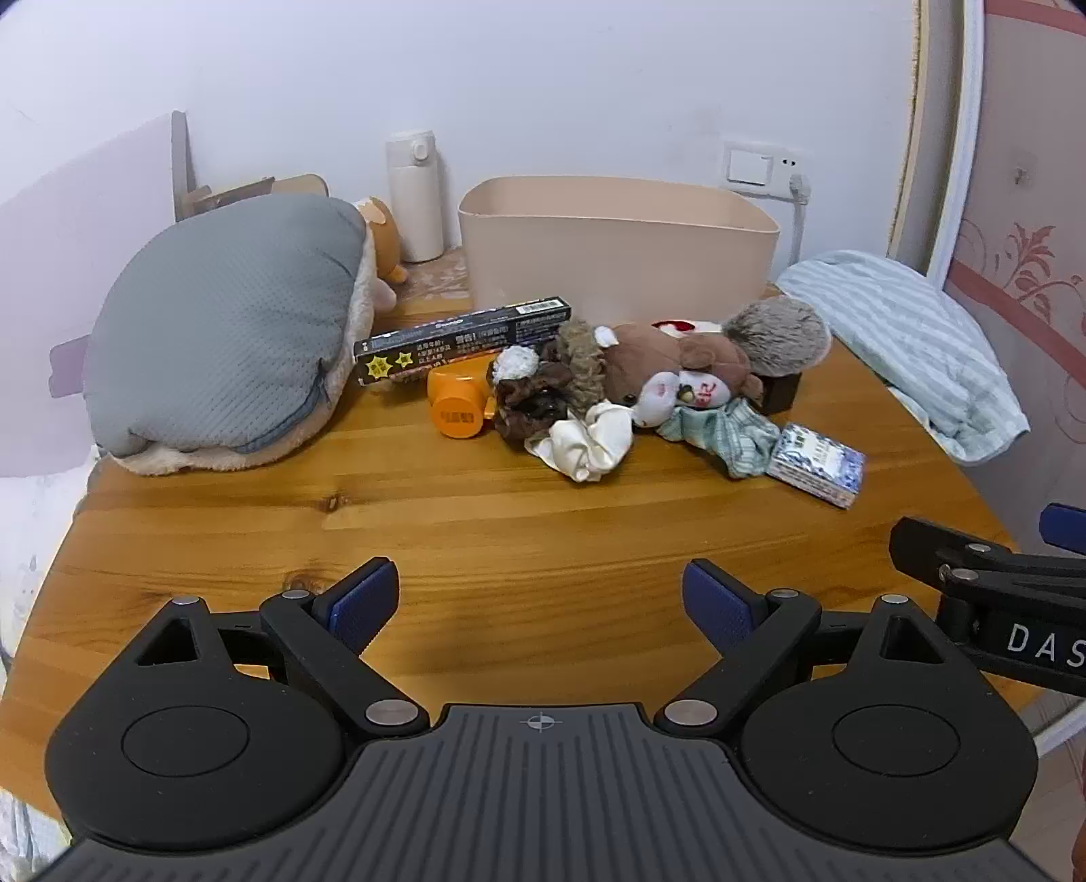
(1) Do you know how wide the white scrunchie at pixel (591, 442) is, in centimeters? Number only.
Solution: 4.0
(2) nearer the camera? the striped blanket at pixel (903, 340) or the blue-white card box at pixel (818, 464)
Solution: blue-white card box
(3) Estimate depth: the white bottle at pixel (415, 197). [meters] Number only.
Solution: 0.575
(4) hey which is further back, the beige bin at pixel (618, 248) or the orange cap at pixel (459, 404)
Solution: beige bin
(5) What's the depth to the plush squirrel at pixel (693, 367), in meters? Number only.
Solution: 0.321
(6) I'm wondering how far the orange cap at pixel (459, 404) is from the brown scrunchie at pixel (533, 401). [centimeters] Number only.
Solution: 5.3
